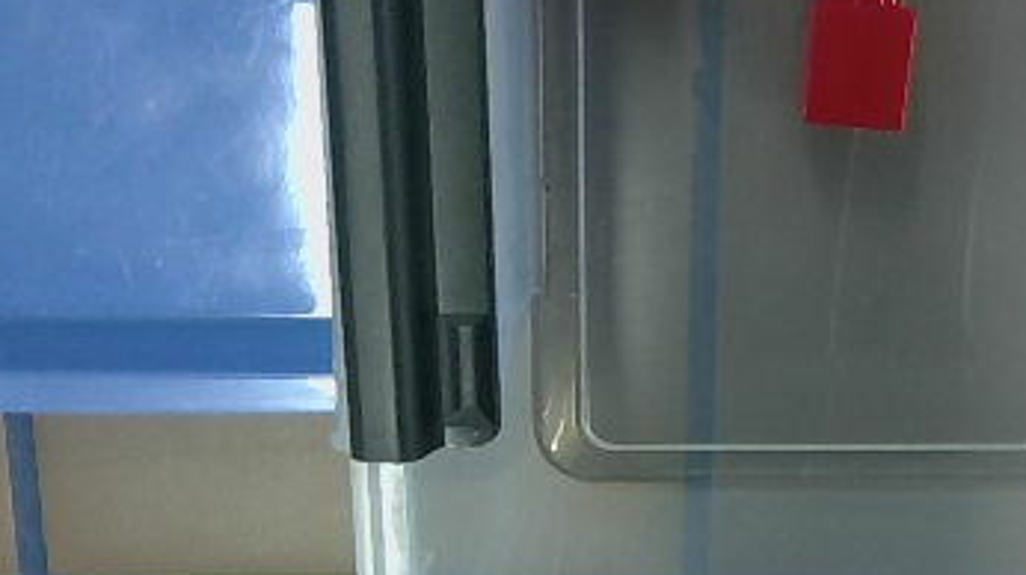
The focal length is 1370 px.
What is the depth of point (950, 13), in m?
0.452
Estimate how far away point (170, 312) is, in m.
0.472
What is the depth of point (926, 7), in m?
0.451
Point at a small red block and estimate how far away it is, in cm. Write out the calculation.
Location: (861, 57)
Edges: (810, 28), (913, 38)
Apparent size = sqrt((913 - 810)^2 + (38 - 28)^2) = 103 px
Actual size: about 3.2 cm
Depth = focal length * actual size / apparent size = 1370 * 3.2 / 103 = 42.6 cm
